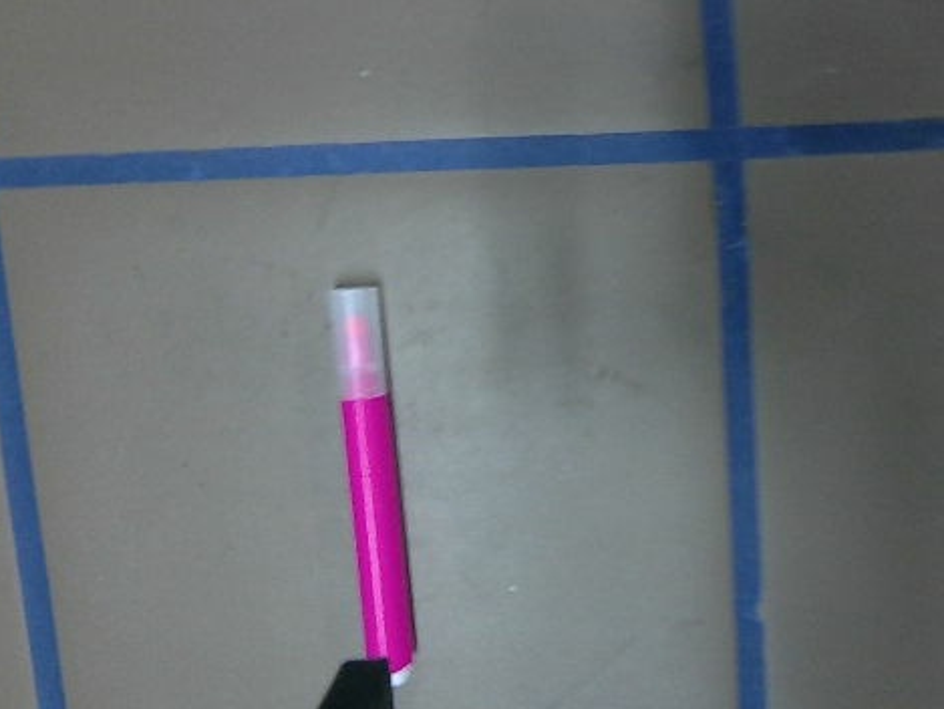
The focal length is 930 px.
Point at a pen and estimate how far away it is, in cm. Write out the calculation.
Position in the image: (355, 307)
Endpoints: (353, 289), (394, 683)
Span in the image = sqrt((394 - 353)^2 + (683 - 289)^2) = 396 px
Physical span ≈ 13.2 cm
Depth = focal length * physical span / span in the image = 930 * 13.2 / 396 = 31.0 cm
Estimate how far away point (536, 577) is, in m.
0.317
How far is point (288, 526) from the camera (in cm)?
31.4
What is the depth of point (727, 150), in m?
0.297
